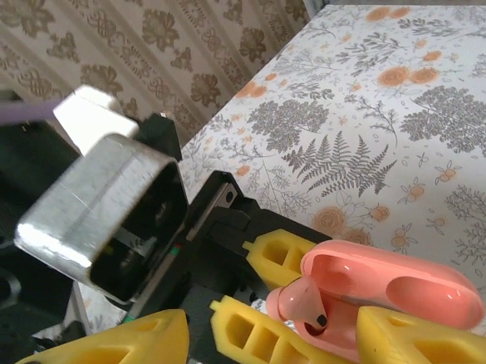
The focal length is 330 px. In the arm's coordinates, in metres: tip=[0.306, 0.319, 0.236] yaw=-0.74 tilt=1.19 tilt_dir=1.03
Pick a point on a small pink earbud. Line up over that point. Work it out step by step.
Small pink earbud: pixel (296, 302)
Going straight down, the gripper lands at: (314, 352)
Error right in the image: about 0.001 m
Error up in the image: about 0.013 m
Image right, in the arm's axes = (cos(yaw), sin(yaw)) = (cos(-0.74), sin(-0.74)) = (0.738, -0.674)
Image up, in the arm's axes = (-sin(yaw), cos(yaw)) = (0.674, 0.738)
Move = error right * image right + error up * image up = 0.001 * (0.738, -0.674) + 0.013 * (0.674, 0.738) = (0.010, 0.009) m
Target = tip + move = (0.306, 0.319) + (0.010, 0.009) = (0.316, 0.328) m
Length of the move = sqrt(0.010^2 + 0.009^2) = 0.013 m
Lined up before moving (within 0.02 m)? 0.013 < 0.02, so yes
